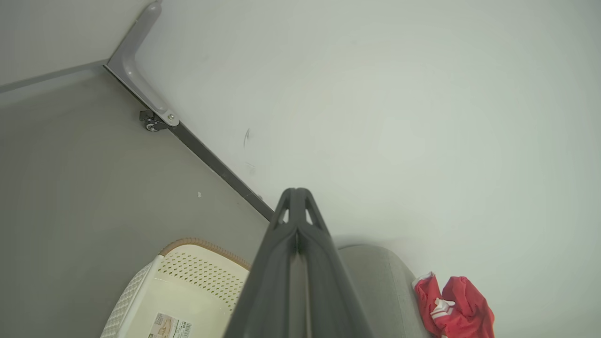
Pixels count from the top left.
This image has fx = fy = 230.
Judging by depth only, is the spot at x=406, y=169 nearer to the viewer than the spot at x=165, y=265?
Nope
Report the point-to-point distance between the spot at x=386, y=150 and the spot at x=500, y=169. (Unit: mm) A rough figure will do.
319
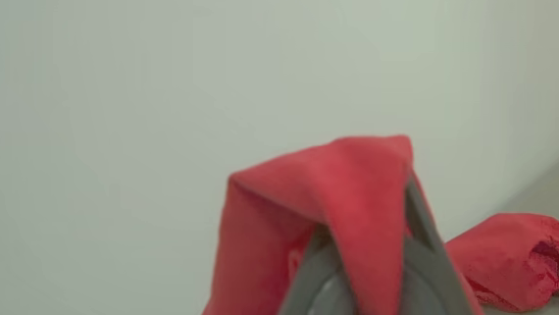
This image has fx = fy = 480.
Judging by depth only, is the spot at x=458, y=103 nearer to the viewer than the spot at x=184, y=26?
Nope
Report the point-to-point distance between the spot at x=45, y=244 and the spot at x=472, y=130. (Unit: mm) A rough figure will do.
773
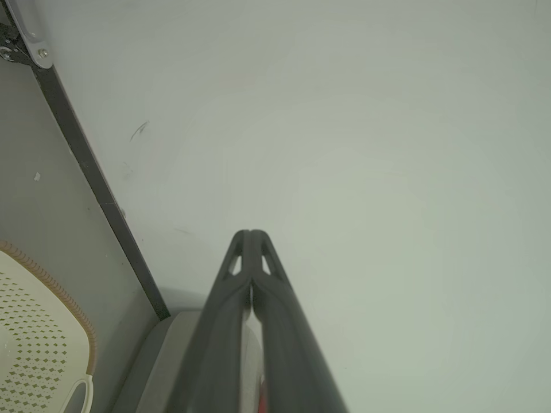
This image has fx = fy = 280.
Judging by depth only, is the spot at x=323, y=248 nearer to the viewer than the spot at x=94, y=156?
Nope
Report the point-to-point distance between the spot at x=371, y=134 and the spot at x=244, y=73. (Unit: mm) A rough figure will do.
261
